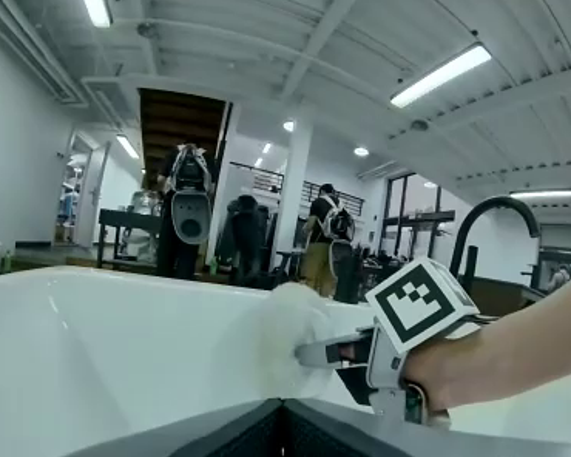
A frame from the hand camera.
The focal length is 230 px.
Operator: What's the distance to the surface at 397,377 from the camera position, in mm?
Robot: Roughly 155mm from the viewpoint.
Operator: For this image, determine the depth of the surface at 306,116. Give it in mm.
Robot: Approximately 3190mm.
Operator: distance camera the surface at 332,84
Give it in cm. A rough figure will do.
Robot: The camera is 278cm from the surface at 332,84.
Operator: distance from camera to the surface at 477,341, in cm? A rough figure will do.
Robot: I'd estimate 13cm.
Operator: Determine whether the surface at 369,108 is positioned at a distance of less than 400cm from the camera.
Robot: yes
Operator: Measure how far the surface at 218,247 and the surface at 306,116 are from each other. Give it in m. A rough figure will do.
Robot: Around 2.13m, point to point.
